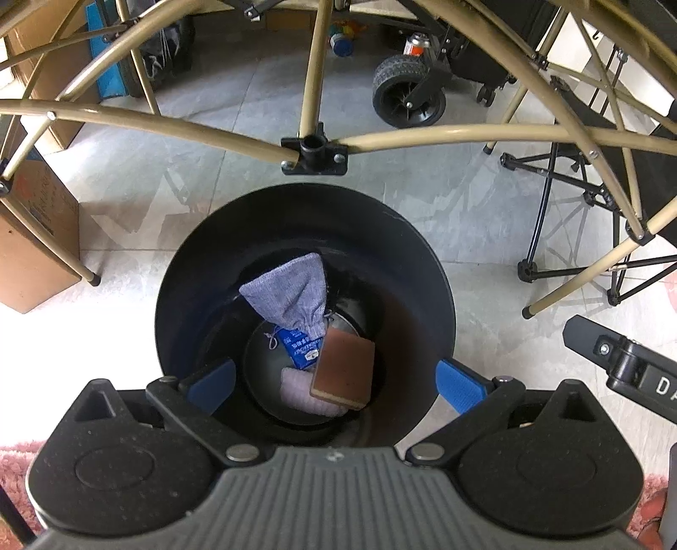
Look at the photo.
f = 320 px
### Which one is more distant from the lens: pixel 297,351 or pixel 411,51? Answer in JSON.
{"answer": "pixel 411,51"}

### Which one is more distant from the lens: pixel 313,154 or pixel 481,203? Answer in JSON.
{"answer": "pixel 481,203"}

### Which one is more distant from the lens: pixel 464,397 or pixel 265,286? Answer in JSON.
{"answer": "pixel 265,286"}

### What's the camera's distance to pixel 304,110 in inches? No need to be exact. Answer in JSON.
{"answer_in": 9}

